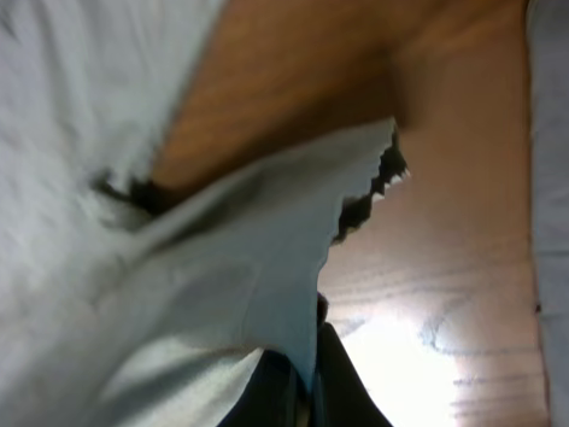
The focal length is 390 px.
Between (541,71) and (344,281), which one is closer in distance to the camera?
(541,71)

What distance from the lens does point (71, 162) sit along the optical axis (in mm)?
402

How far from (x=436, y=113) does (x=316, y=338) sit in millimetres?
248

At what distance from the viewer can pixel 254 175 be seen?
33.5cm

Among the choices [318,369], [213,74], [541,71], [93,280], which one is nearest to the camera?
[318,369]

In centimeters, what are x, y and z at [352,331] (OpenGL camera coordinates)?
(5.8, -9.9, -32.8)

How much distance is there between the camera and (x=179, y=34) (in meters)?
0.344

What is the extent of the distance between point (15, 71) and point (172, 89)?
0.589ft

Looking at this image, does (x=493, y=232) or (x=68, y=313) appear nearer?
(x=493, y=232)

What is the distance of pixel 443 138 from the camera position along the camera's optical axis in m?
0.285

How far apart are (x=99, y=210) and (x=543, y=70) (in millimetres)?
397

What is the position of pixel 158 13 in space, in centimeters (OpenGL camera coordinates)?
(-11.0, 17.6, -34.7)

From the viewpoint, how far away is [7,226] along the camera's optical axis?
1.459ft

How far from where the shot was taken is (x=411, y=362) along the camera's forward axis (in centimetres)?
31.5

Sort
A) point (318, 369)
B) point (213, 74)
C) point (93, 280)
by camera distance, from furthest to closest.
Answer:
point (93, 280) → point (213, 74) → point (318, 369)

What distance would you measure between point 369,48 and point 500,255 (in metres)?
0.184

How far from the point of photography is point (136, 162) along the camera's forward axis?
14.80 inches

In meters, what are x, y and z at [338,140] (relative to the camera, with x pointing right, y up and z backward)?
(0.043, 0.058, -0.309)

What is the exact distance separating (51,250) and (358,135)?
34.8 cm

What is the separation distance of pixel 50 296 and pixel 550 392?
0.488 metres

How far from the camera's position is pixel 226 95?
0.337 m

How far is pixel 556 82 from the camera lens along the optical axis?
0.251 metres

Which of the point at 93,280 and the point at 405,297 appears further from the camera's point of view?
the point at 93,280
